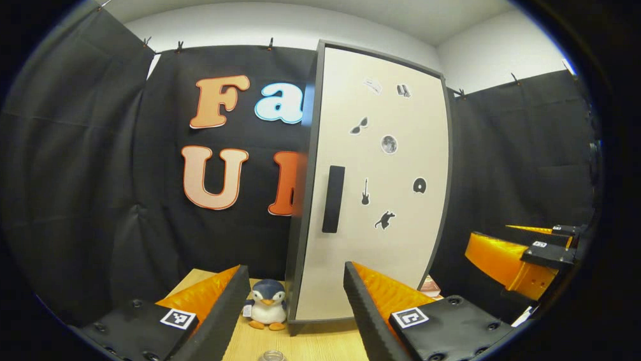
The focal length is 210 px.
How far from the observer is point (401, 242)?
0.417 m

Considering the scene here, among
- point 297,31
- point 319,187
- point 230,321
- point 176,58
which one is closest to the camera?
point 230,321

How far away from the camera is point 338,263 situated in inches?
15.58

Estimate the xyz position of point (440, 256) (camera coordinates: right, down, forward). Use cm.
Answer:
(67.3, 46.9, 90.9)

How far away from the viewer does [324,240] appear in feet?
1.271

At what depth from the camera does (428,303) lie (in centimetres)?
7.7

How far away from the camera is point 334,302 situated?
40.5cm

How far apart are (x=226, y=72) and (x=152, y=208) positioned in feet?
2.756

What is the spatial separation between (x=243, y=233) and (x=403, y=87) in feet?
2.815

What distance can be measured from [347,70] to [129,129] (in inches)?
38.30

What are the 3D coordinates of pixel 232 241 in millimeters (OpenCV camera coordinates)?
(-387, 314, 814)

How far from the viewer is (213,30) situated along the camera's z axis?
31.05 inches

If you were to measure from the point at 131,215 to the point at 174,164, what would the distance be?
36.5cm

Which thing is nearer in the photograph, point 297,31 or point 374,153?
point 374,153

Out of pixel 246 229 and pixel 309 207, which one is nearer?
pixel 309 207

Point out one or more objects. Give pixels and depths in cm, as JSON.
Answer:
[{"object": "grey-and-white plush penguin", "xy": [267, 313], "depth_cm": 49.8}]

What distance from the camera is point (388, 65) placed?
424mm

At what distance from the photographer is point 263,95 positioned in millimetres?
838
